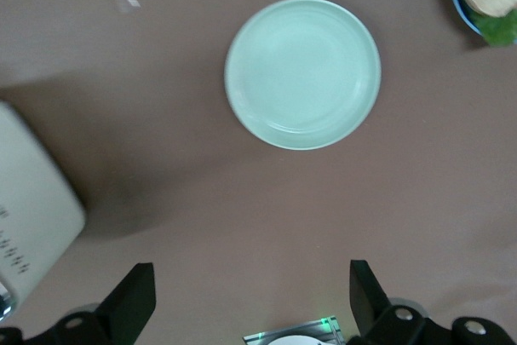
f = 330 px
**Question:** How far is the mint-green plate at <303, 63> displaced vertically from the end effector's aim, in the end effector frame?
**Answer:** Up 0.144 metres

**Question:** vertical gripper-frame offset to the blue plate at <461, 3>?
**Answer:** Up 0.211 metres

**Question:** Operator question: is the mint-green plate at <303, 63> to the gripper's left in this view?
**Answer:** No

**Question:** How far laterally do the gripper fingers have to travel to be aligned with the blue plate at <461, 3>?
**Answer:** Right 0.235 metres

**Question:** The mint-green plate at <303, 63> is how far from the camera?
**Answer:** About 0.436 metres

